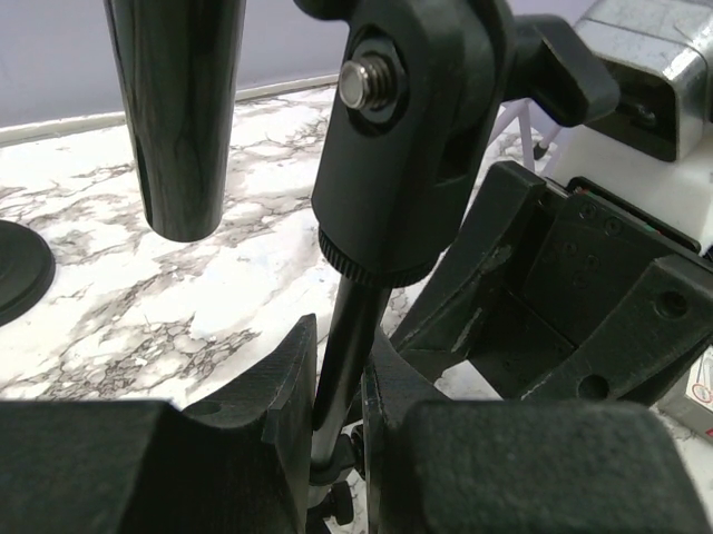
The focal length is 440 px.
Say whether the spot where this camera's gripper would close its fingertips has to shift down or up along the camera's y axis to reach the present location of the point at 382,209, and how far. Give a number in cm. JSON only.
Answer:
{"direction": "up", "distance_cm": 2.9}

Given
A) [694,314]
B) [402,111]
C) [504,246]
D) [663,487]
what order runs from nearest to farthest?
[663,487]
[402,111]
[694,314]
[504,246]

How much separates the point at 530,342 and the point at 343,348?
0.353 ft

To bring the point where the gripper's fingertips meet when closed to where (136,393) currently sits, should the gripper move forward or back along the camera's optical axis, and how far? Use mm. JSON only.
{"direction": "forward", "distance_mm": 167}

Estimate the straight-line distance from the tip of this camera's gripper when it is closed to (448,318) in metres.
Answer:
0.050

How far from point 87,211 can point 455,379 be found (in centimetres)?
37.6

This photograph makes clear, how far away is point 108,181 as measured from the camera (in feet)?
1.456

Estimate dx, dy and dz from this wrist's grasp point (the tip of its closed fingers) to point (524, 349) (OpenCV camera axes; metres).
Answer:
(0.076, 0.014, 0.035)

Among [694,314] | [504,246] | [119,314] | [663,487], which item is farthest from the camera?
[119,314]

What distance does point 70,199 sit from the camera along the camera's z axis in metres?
0.419

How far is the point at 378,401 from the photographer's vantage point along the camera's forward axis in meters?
0.079

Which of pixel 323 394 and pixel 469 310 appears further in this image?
pixel 469 310

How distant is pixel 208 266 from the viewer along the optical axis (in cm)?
40.0

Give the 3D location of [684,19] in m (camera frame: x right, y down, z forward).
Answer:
(0.084, -0.065, 0.112)

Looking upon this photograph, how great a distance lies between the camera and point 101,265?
37.9 cm

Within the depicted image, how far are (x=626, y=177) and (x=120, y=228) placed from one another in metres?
0.409

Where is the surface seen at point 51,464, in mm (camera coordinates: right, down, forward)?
(-22, 14, 31)

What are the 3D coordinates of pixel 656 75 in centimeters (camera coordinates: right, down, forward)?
(7.6, -5.1, 11.1)

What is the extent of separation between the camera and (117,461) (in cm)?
3.1

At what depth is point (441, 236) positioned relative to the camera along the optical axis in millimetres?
78

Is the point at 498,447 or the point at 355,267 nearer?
the point at 498,447

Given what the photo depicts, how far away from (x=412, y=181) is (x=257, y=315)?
32.8 centimetres

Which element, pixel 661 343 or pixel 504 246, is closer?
pixel 661 343

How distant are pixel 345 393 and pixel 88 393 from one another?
27.7 centimetres

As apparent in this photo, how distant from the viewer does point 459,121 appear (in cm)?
6.4

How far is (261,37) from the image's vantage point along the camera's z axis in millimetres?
578
